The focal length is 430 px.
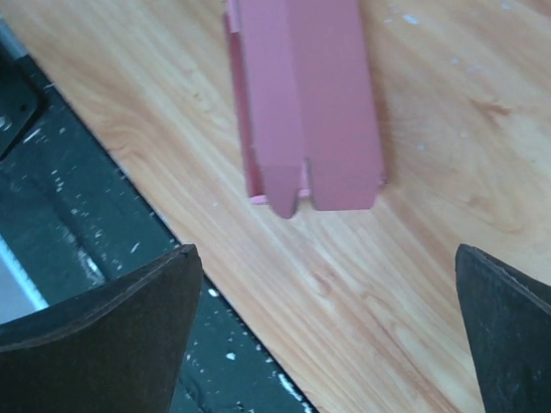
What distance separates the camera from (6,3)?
0.389m

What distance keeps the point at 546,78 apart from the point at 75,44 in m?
0.339

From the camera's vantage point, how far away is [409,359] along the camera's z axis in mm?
248

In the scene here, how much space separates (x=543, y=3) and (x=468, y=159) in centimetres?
9.5

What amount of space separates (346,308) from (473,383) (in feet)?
0.275

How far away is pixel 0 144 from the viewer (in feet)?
1.236

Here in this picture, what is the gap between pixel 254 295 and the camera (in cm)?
29.0

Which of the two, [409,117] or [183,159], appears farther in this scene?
[183,159]

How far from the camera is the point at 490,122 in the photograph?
23.2cm

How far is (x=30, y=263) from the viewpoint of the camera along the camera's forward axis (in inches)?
14.29

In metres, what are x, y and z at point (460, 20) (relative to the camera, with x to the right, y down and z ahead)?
(0.108, -0.109, 0.240)

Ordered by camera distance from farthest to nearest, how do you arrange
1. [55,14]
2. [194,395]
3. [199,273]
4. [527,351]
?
[55,14], [194,395], [199,273], [527,351]

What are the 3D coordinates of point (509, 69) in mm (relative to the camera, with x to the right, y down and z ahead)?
(132, -77, 229)

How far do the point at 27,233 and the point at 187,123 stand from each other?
0.539 ft

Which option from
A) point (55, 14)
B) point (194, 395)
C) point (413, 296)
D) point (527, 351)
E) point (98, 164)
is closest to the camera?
point (527, 351)

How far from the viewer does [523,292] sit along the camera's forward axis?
0.092 meters

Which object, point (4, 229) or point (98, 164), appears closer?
point (98, 164)

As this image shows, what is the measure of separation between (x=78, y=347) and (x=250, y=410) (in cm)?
23.2

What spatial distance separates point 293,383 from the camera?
10.93 inches

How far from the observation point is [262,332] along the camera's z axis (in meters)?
0.287

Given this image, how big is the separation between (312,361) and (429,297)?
0.085m

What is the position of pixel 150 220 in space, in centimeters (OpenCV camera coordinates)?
(-8.9, 1.0, 32.3)

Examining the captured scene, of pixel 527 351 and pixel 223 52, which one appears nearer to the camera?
pixel 527 351
